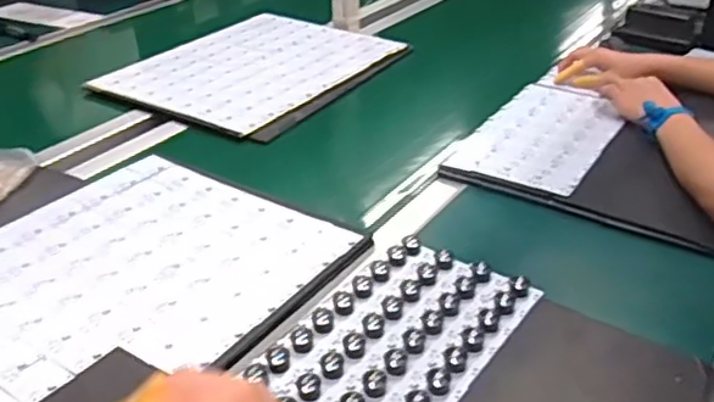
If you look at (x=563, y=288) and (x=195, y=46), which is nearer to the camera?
(x=563, y=288)

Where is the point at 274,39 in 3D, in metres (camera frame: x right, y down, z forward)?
(-0.158, -0.311, 1.412)

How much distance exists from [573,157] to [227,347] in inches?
21.56

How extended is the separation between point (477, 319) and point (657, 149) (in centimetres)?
43.4

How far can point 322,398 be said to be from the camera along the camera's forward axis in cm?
64.1

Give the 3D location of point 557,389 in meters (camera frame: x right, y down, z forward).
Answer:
(0.180, 0.169, 0.658)

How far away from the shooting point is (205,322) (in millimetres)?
718

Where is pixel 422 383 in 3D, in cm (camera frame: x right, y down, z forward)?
(5.8, 16.1, 64.8)

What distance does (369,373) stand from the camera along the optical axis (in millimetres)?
659

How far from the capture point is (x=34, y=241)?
0.824m

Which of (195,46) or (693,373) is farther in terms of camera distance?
(195,46)

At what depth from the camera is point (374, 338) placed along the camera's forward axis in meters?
0.706

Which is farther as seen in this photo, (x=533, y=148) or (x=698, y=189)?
(x=533, y=148)

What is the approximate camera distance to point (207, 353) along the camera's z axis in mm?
683

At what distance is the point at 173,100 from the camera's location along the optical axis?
3.898 feet

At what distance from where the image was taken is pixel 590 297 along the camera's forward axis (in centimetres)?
84.3

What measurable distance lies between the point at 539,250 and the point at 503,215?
0.223ft

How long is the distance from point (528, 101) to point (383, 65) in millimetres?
335

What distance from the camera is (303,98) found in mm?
1181

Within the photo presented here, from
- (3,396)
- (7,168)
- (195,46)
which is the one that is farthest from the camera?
(195,46)

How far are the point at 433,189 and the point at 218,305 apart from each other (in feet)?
1.209

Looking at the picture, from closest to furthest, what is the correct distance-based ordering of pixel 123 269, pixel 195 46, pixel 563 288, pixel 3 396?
pixel 3 396, pixel 123 269, pixel 563 288, pixel 195 46

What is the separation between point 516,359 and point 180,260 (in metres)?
0.368
